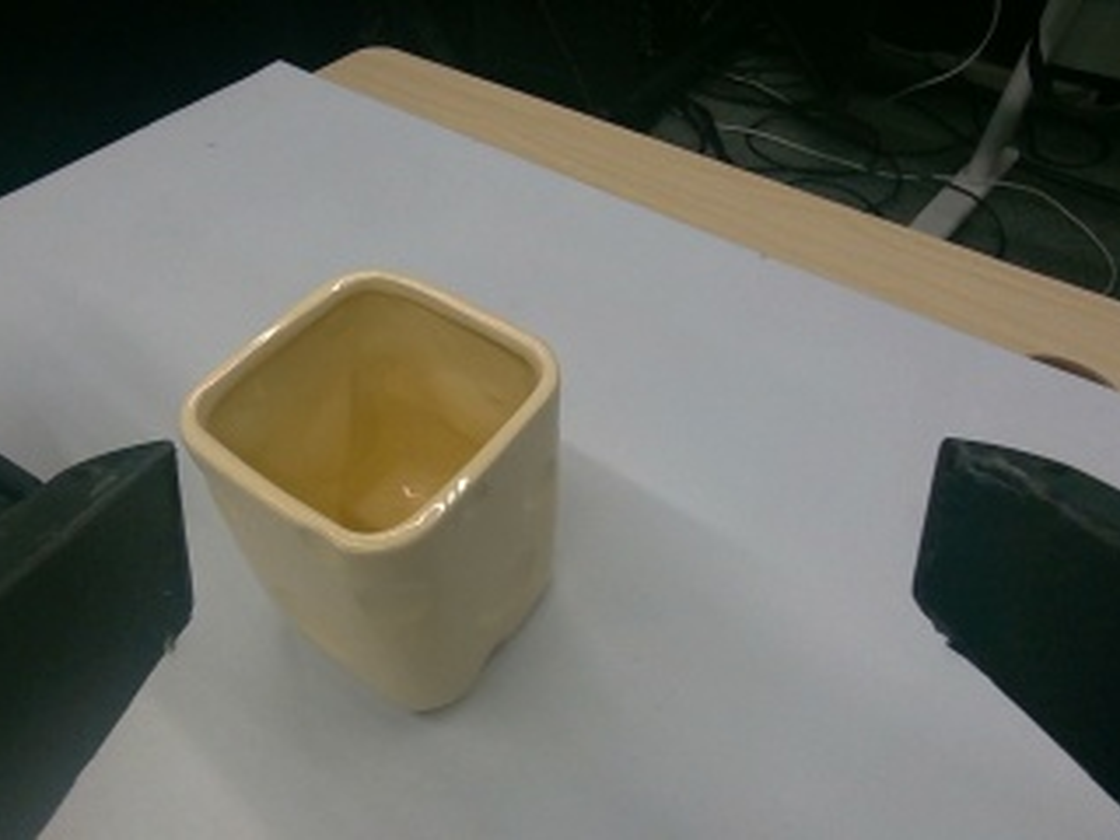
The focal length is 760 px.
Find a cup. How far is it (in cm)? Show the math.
Pixel: (369, 428)
Edge pixels: (279, 324), (530, 611)
Size in pixels = sqrt((530 - 279)**2 + (611 - 324)**2) = 381 px
Real size ~ 12.2 cm
Depth = focal length * real size / size in pixels = 760 * 12.2 / 381 = 24.3 cm
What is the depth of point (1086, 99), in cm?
166.7
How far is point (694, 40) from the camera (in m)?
1.753
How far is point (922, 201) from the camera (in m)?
1.473
